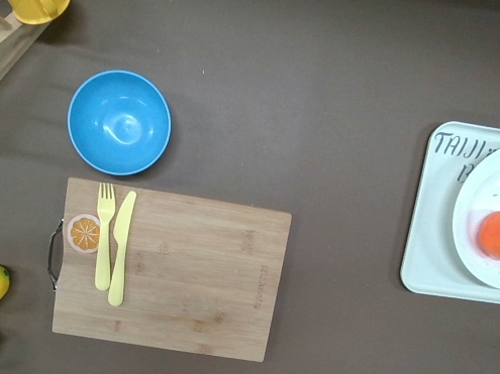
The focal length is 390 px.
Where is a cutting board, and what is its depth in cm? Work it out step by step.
Pixel: (186, 278)
Opposite edges: (64, 254), (277, 288)
Span in pixels = √((277 - 64)² + (288 - 254)²) = 216 px
Actual span ≈ 32.5 cm
Depth = focal length · actual span / span in pixels = 390 · 32.5 / 216 = 58.7 cm
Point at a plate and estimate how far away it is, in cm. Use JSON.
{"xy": [472, 197], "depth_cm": 60.4}
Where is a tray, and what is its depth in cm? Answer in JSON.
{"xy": [426, 248], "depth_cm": 61.2}
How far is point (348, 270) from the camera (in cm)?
61.5
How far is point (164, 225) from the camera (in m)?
0.579
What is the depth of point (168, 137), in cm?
52.5
